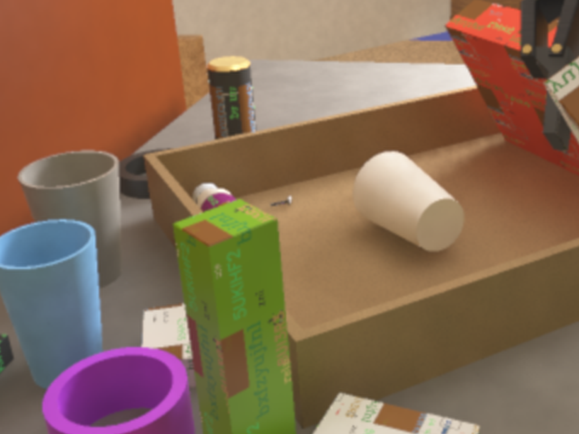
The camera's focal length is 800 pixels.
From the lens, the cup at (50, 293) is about 60.1cm away.
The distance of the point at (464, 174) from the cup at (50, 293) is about 52.8cm.
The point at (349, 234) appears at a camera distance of 83.5cm.
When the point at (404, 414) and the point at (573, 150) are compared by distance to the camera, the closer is the point at (404, 414).
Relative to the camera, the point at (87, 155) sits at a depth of 79.2cm.
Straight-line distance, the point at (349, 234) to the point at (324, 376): 28.3cm.
